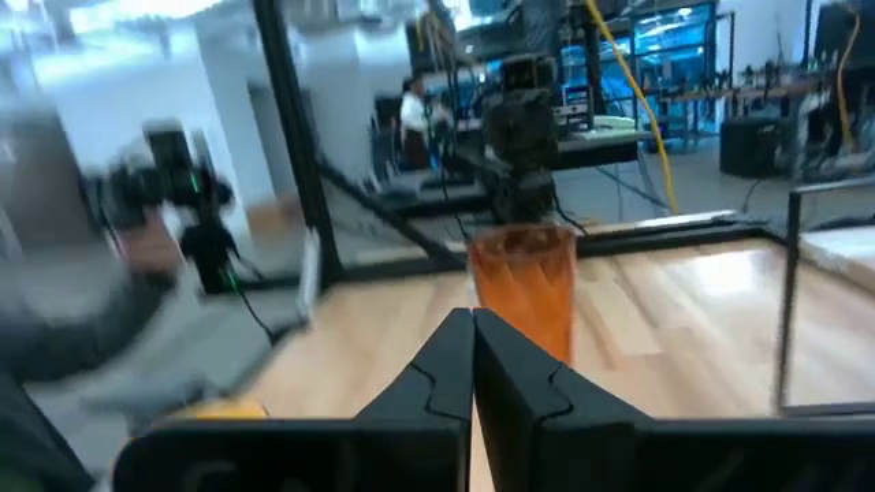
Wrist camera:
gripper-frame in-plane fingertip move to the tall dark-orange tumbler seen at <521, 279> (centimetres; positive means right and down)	(5.0, 7.3)
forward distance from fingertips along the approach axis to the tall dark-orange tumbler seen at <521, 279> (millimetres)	187
